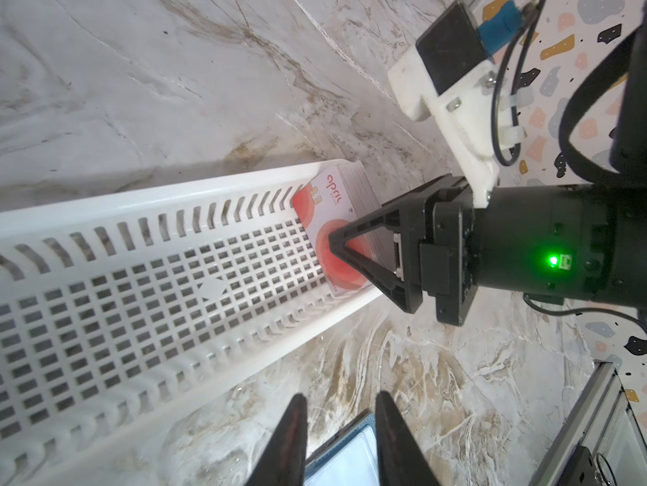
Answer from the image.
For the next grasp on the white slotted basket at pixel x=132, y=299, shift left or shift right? left
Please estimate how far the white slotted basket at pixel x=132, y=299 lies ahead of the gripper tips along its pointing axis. ~3.0 inches
